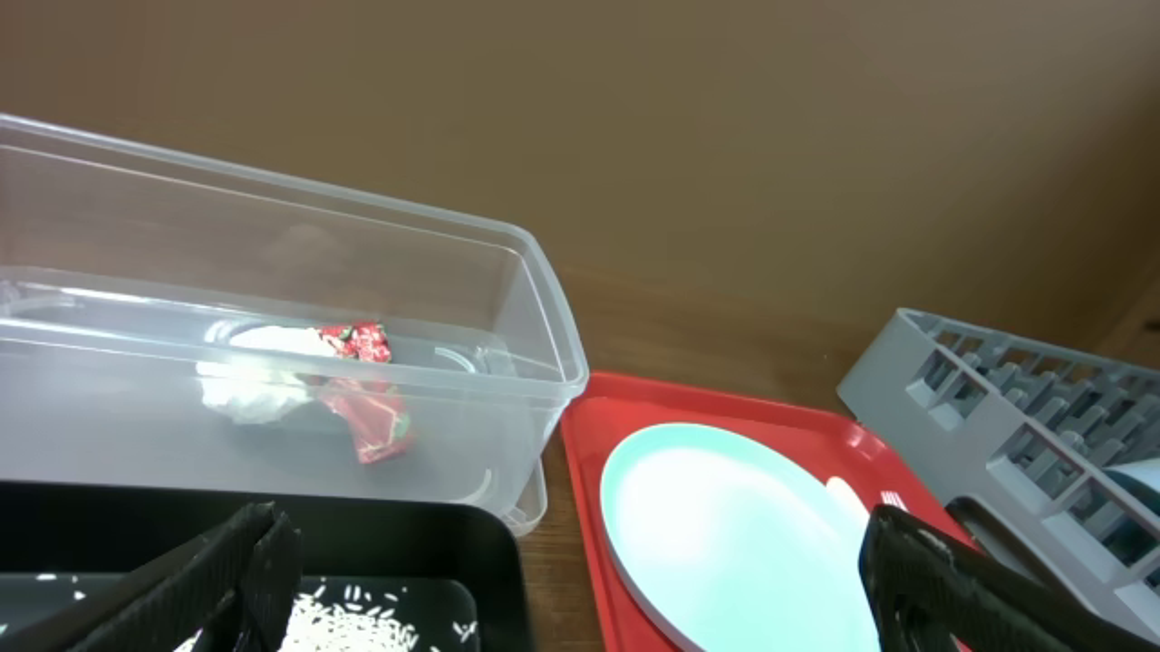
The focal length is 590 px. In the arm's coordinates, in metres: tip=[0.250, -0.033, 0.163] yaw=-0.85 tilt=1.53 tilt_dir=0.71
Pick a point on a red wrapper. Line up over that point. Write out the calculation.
Red wrapper: pixel (363, 408)
Spot straight below the gripper: below the image
Gap right in the image: about -0.063 m
Gap up in the image: about 0.128 m
Image right, in the arm's axes = (cos(yaw), sin(yaw)) = (cos(-0.85), sin(-0.85)) = (0.660, -0.751)
Image up, in the arm's axes = (-sin(yaw), cos(yaw)) = (0.751, 0.660)
Move = gap right * image right + gap up * image up = -0.063 * (0.660, -0.751) + 0.128 * (0.751, 0.660) = (0.055, 0.132) m
New position = tip + move = (0.250, -0.033) + (0.055, 0.132) = (0.305, 0.099) m
Distance to move = sqrt(0.055^2 + 0.132^2) = 0.143 m
Lined up before the move (within 0.02 m)? 0.143 >= 0.02, so no
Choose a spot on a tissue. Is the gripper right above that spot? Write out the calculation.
Tissue: pixel (245, 384)
Spot straight below the gripper: below the image
Gap right in the image: about -0.106 m
Gap up in the image: about 0.117 m
Image right, in the arm's axes = (cos(yaw), sin(yaw)) = (cos(-0.85), sin(-0.85)) = (0.660, -0.751)
Image up, in the arm's axes = (-sin(yaw), cos(yaw)) = (0.751, 0.660)
Move = gap right * image right + gap up * image up = -0.106 * (0.660, -0.751) + 0.117 * (0.751, 0.660) = (0.018, 0.157) m
New position = tip + move = (0.250, -0.033) + (0.018, 0.157) = (0.268, 0.124) m
Distance to move = sqrt(0.018^2 + 0.157^2) = 0.158 m
Lined up (within 0.02 m)? 0.158 >= 0.02, so no
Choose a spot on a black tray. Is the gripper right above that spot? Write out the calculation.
Black tray: pixel (363, 533)
Spot straight below the gripper: below the image
Gap right in the image: about -0.050 m
Gap up in the image: about 0.112 m
Image right, in the arm's axes = (cos(yaw), sin(yaw)) = (cos(-0.85), sin(-0.85)) = (0.660, -0.751)
Image up, in the arm's axes = (-sin(yaw), cos(yaw)) = (0.751, 0.660)
Move = gap right * image right + gap up * image up = -0.050 * (0.660, -0.751) + 0.112 * (0.751, 0.660) = (0.051, 0.111) m
New position = tip + move = (0.250, -0.033) + (0.051, 0.111) = (0.301, 0.078) m
Distance to move = sqrt(0.051^2 + 0.111^2) = 0.122 m
Lined up (within 0.02 m)? 0.122 >= 0.02, so no
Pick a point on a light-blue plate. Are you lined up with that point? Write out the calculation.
Light-blue plate: pixel (744, 533)
Spot straight below the gripper: below the image
Gap right in the image: about 0.162 m
Gap up in the image: about 0.193 m
Image right, in the arm's axes = (cos(yaw), sin(yaw)) = (cos(-0.85), sin(-0.85)) = (0.660, -0.751)
Image up, in the arm's axes = (-sin(yaw), cos(yaw)) = (0.751, 0.660)
Move = gap right * image right + gap up * image up = 0.162 * (0.660, -0.751) + 0.193 * (0.751, 0.660) = (0.252, 0.006) m
New position = tip + move = (0.250, -0.033) + (0.252, 0.006) = (0.502, -0.027) m
Distance to move = sqrt(0.252^2 + 0.006^2) = 0.252 m
Lined up (within 0.02 m)? 0.252 >= 0.02, so no
